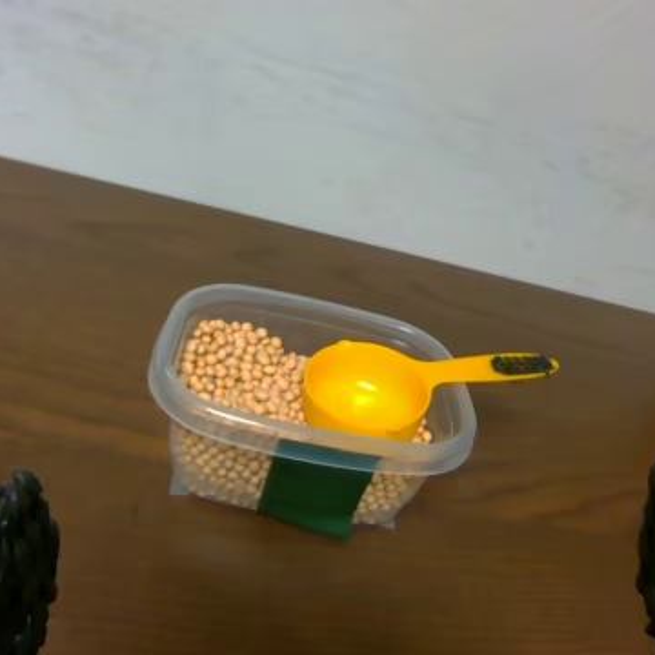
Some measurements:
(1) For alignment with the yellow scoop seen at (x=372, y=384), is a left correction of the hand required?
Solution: no
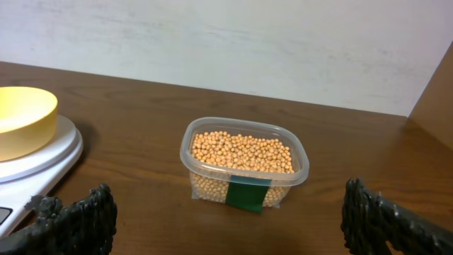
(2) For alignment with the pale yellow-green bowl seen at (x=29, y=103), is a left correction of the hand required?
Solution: yes
